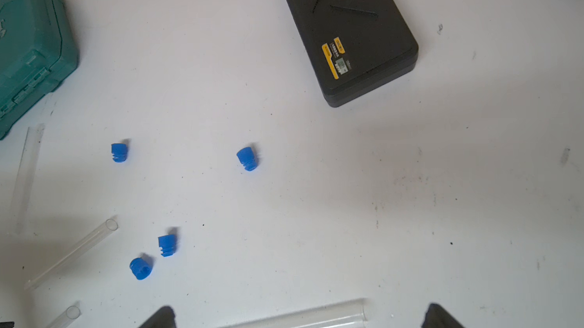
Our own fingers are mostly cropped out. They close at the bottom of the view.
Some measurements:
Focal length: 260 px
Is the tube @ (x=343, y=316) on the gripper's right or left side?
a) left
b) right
b
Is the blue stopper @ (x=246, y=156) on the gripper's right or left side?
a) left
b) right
a
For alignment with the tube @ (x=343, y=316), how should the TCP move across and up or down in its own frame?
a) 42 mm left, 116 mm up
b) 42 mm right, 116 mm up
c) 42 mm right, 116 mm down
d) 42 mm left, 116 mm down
c
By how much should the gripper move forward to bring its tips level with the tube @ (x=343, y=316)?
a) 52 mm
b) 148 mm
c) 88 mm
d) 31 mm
c
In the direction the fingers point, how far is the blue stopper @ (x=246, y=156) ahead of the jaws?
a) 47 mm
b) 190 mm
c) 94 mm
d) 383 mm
b
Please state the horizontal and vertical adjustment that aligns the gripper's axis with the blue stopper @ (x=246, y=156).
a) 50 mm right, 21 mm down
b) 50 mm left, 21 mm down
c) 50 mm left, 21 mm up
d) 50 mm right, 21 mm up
b
